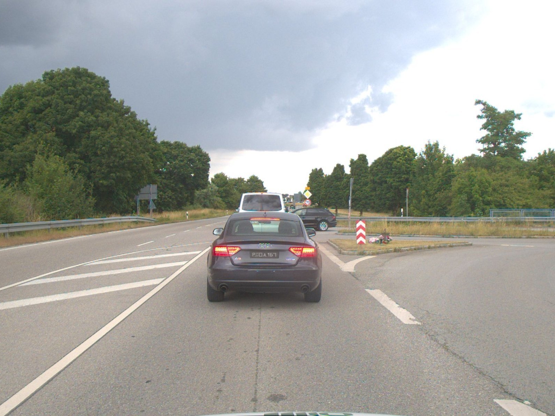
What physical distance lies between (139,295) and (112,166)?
3413cm

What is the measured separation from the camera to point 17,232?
2412 centimetres

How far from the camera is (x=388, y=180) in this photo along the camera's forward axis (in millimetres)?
70498

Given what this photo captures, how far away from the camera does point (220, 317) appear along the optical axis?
7745 mm

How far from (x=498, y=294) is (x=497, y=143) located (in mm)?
42809

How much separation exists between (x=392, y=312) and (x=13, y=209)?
73.1 ft

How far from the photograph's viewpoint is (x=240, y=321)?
7602 millimetres

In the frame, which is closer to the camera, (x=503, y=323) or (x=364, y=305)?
(x=503, y=323)

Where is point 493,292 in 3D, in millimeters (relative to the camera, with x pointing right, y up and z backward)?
(3898, -1459, -10119)

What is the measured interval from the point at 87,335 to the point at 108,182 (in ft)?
123

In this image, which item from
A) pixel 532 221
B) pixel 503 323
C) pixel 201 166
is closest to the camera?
pixel 503 323

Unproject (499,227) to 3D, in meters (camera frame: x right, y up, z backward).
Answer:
(12.94, -1.10, -32.63)

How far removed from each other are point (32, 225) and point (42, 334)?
17763mm

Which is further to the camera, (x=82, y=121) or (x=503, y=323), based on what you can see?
(x=82, y=121)

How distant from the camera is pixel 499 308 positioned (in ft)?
27.9

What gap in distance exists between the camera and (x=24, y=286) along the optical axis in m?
10.3

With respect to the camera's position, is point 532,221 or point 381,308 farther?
point 532,221

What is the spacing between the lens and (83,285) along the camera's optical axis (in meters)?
10.6

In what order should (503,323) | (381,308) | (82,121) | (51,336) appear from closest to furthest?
(51,336), (503,323), (381,308), (82,121)

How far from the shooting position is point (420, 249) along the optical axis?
66.1 ft

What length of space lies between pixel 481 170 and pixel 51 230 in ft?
115

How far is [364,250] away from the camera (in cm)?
1798

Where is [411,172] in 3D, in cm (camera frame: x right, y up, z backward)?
(1664, 422, -6965)
